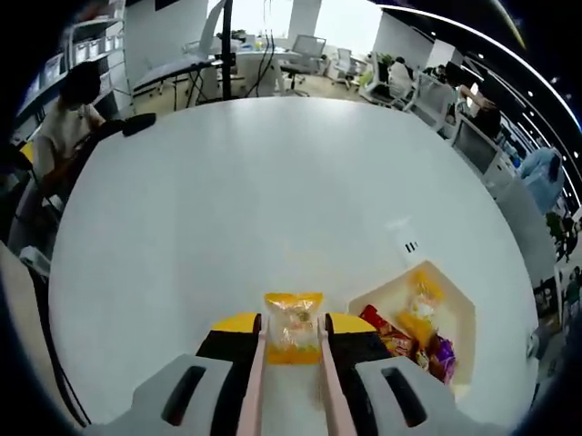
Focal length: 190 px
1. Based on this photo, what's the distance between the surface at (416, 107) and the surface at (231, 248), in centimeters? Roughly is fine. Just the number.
211
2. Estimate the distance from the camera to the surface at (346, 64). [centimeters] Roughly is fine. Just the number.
275
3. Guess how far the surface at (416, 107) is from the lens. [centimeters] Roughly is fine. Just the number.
136
